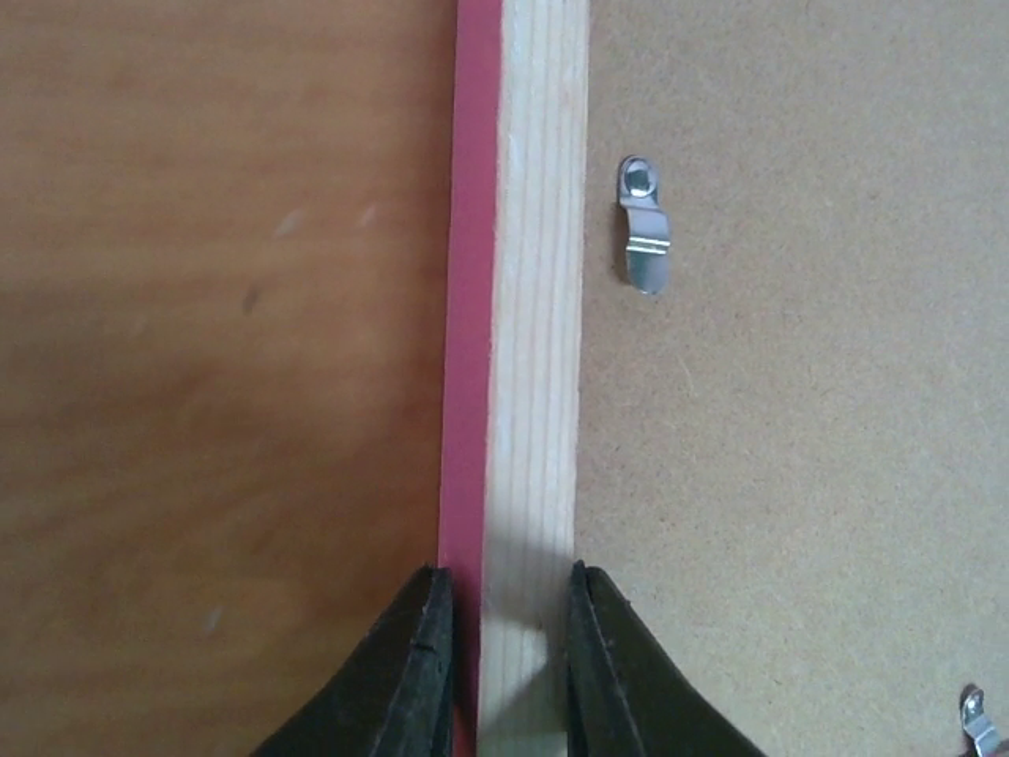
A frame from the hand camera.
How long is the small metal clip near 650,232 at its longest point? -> 2.7 centimetres
